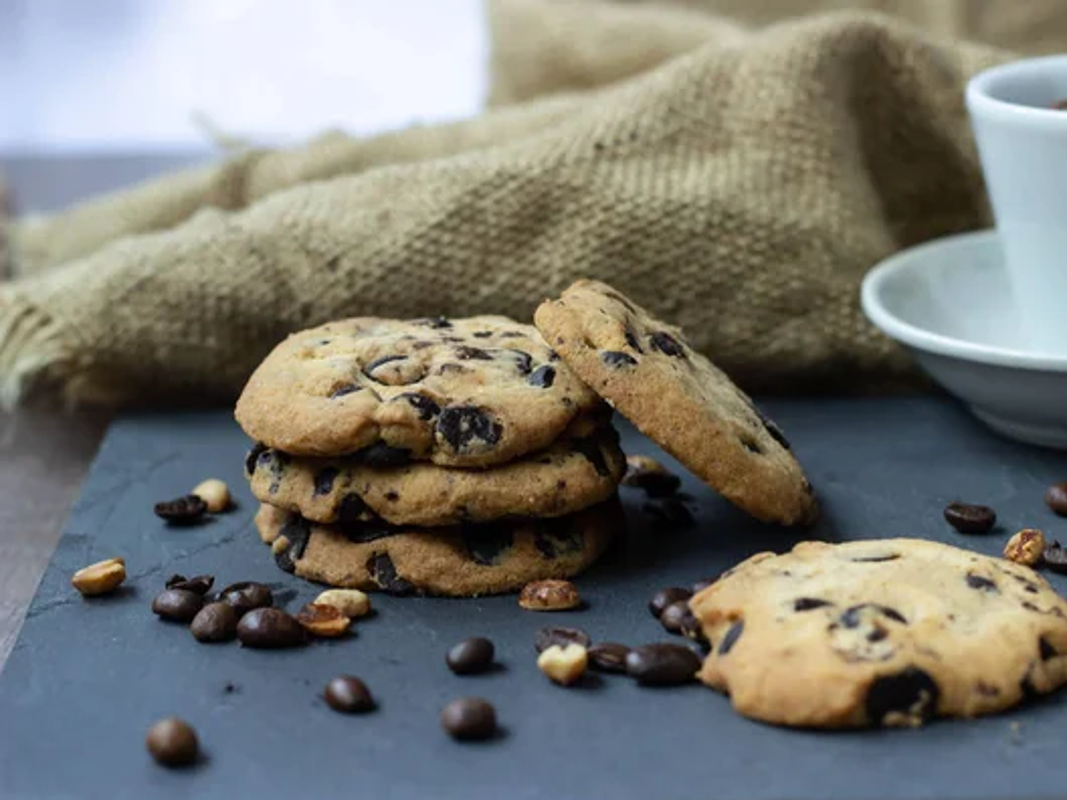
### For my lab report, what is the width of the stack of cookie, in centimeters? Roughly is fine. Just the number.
7

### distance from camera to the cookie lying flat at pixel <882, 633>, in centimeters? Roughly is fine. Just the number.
39

